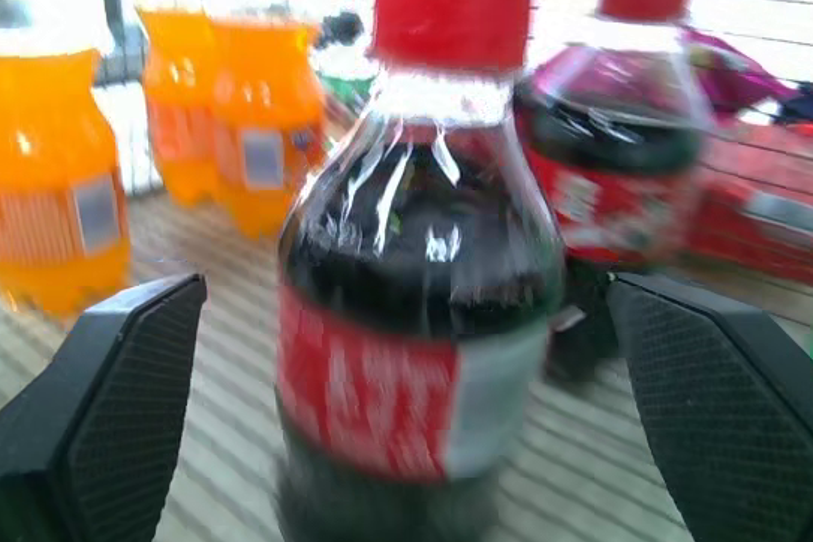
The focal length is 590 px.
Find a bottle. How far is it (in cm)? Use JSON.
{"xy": [419, 247], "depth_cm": 11.6}
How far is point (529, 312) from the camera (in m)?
0.125
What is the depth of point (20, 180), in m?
0.229
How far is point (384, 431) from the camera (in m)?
0.128
